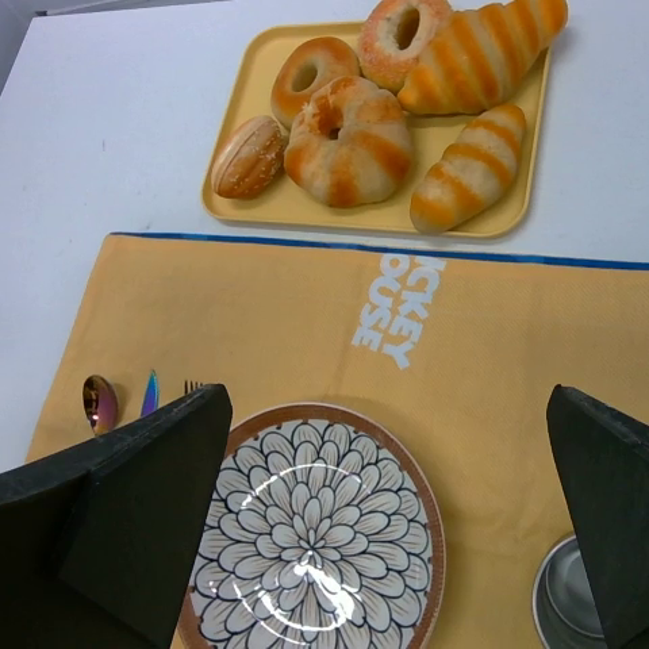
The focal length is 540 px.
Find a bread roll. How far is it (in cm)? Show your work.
Position in the image: (475, 172)
Edges: (423, 232), (524, 113)
Apparent size = sqrt((524 - 423)^2 + (232 - 113)^2) = 156 px
Real size ≈ 12.8 cm
Distance = focal length * real size / apparent size = 540 * 12.8 / 156 = 44.3 cm
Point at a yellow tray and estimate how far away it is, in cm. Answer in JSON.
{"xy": [283, 206], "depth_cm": 49.1}
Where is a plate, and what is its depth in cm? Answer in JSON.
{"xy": [322, 555], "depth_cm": 38.3}
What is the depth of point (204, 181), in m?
0.515
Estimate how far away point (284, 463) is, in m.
0.410
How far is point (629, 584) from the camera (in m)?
0.097
